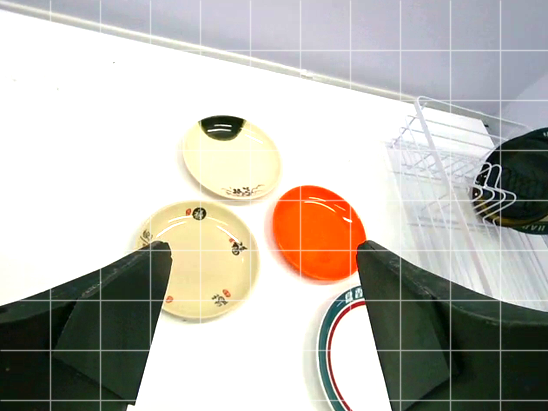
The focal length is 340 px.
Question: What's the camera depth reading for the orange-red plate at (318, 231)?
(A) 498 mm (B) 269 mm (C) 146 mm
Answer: (A)

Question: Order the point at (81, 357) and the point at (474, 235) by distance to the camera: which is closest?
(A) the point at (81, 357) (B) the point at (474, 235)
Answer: (A)

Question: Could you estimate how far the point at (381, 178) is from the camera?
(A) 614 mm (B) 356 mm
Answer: (A)

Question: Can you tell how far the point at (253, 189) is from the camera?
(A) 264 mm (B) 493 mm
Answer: (B)

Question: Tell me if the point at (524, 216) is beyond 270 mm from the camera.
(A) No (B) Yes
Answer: (B)

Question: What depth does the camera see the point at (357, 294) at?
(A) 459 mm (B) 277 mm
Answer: (A)

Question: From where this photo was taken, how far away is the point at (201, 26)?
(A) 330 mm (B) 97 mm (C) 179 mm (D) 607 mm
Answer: (D)

